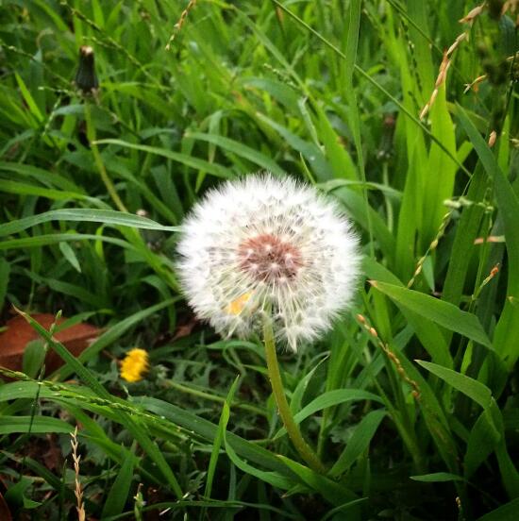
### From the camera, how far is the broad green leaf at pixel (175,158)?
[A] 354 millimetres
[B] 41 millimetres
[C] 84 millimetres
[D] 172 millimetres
[A] 354 millimetres

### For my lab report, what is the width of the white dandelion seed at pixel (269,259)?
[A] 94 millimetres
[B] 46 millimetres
[B] 46 millimetres

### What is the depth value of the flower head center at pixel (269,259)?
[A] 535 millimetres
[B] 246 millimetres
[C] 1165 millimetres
[B] 246 millimetres

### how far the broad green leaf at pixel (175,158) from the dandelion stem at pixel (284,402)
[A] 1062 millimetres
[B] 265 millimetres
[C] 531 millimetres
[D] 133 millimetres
[D] 133 millimetres

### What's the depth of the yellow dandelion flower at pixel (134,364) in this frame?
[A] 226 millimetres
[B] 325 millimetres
[B] 325 millimetres

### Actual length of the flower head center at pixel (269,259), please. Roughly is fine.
16 millimetres.

